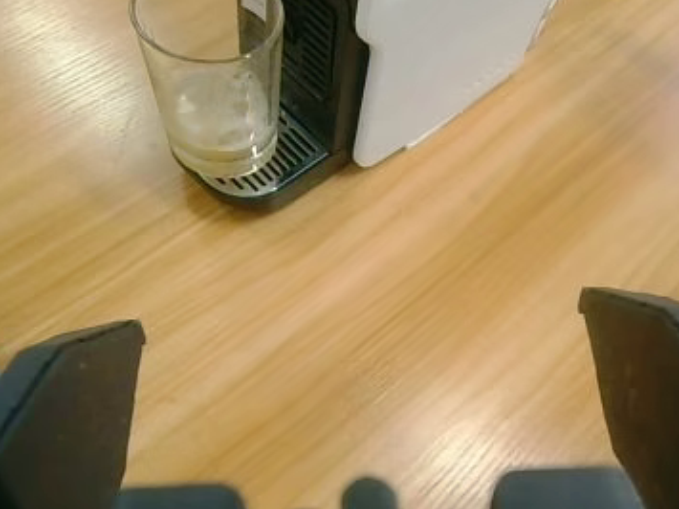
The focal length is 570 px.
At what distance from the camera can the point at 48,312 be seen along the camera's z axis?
12.65 inches

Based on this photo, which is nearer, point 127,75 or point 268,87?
point 268,87

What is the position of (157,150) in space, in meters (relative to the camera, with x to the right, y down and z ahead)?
(-0.118, -0.066, 0.392)

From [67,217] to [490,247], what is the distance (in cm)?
26.7

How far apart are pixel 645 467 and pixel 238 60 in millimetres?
251

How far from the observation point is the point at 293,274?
1.164 ft

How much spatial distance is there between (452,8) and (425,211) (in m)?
0.12

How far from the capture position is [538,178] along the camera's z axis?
0.42m

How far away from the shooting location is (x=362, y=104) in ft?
1.15

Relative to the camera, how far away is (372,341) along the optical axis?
337 mm

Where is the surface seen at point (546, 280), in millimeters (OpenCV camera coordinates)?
(137, 17, 377)

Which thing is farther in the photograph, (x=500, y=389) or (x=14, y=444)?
(x=500, y=389)

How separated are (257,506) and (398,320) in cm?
13.8

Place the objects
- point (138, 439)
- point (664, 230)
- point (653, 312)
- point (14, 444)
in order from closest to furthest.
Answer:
point (14, 444), point (653, 312), point (138, 439), point (664, 230)

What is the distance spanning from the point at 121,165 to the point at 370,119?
0.16 metres

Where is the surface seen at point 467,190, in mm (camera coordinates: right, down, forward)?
(90, -43, 410)

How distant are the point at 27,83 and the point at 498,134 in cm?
32.6

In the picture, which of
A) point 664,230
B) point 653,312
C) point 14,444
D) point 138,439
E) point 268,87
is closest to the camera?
point 14,444

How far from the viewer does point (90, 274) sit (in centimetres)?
33.7

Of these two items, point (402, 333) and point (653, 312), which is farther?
point (402, 333)

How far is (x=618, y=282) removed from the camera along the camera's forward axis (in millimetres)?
384

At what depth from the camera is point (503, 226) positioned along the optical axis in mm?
397

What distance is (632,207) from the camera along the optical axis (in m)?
0.42
